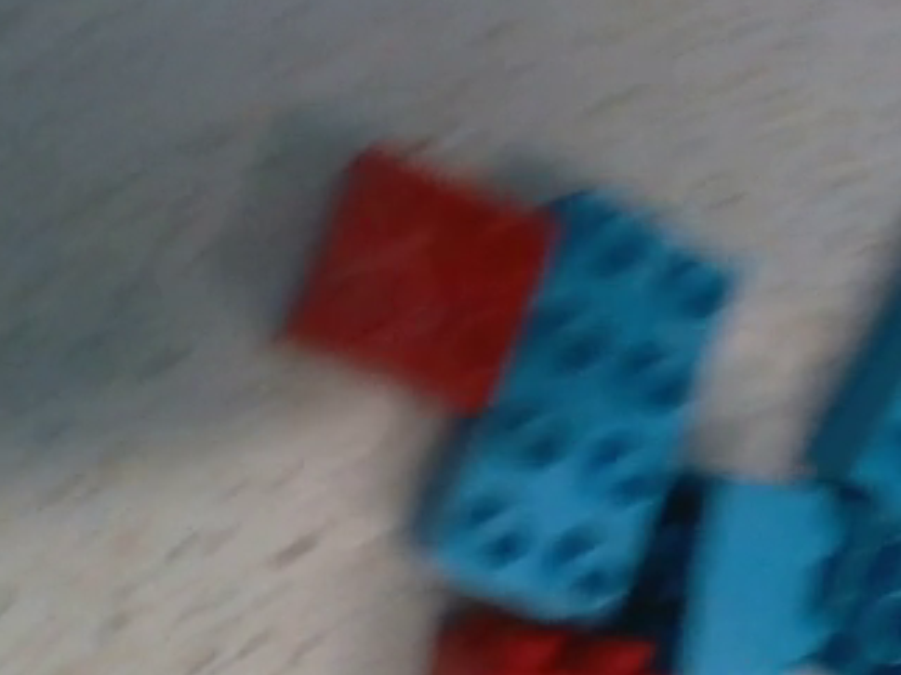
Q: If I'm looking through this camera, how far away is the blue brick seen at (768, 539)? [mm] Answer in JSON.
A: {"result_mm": 168}
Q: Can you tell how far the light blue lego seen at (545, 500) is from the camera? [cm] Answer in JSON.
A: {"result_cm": 16.9}
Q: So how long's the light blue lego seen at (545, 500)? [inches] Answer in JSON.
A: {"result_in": 2.5}
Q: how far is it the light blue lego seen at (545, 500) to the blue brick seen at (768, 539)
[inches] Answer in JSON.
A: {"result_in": 1.4}
